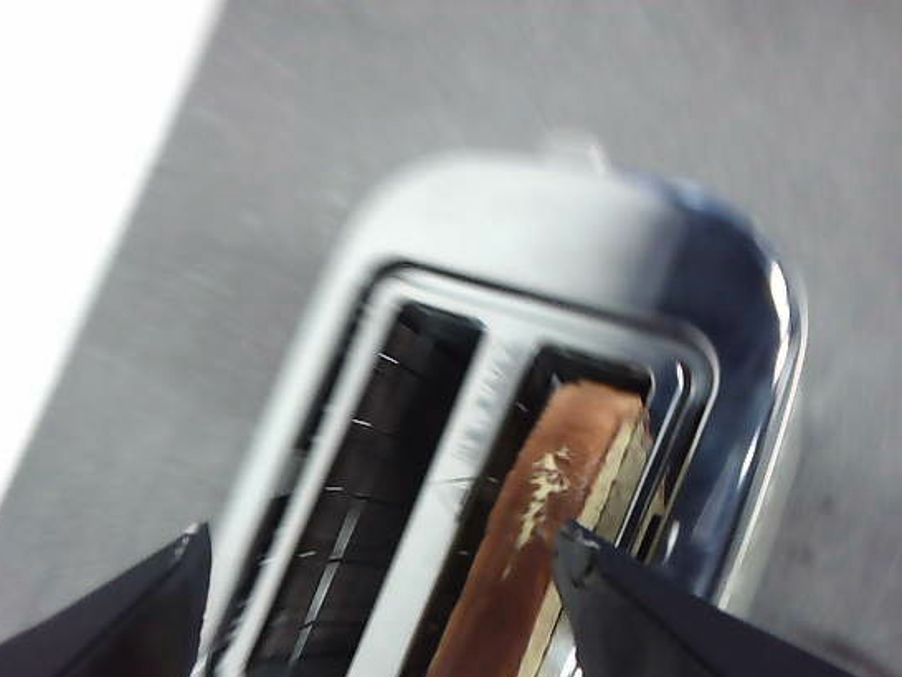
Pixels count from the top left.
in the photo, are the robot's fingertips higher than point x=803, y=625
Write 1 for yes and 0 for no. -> 1.
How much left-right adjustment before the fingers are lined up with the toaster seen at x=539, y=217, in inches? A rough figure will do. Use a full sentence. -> To be in line with the toaster seen at x=539, y=217, the fingertips should slide 2 inches to the right.
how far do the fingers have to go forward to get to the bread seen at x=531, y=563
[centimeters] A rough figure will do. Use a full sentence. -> The fingertips would come level with the bread seen at x=531, y=563 after a forward move of 3 centimeters.
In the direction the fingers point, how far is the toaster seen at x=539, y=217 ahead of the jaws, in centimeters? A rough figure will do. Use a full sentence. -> Along the gripper's pointing direction, the toaster seen at x=539, y=217 lies ahead of the fingertips by 13 centimeters.
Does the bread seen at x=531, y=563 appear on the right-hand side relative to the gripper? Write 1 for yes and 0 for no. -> 1
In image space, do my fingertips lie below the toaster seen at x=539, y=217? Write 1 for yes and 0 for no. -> 1.
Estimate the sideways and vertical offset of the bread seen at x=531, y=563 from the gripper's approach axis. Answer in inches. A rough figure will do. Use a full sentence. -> The in-plane displacement from the gripper axis to the bread seen at x=531, y=563 amounts to 1 inch to the right and 1 inch down.
